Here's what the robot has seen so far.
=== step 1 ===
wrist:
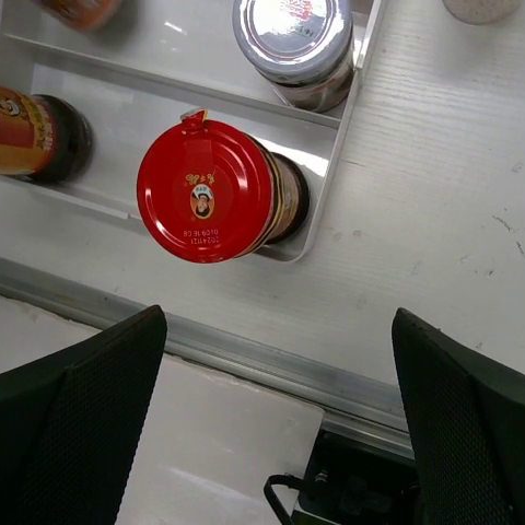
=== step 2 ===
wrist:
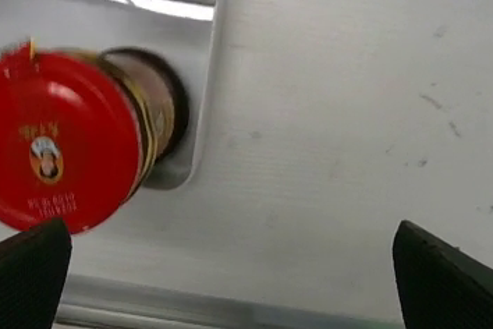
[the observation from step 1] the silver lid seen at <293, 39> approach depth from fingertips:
14 cm
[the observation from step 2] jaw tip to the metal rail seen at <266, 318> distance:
21 cm
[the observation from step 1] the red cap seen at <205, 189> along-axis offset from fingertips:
7 cm
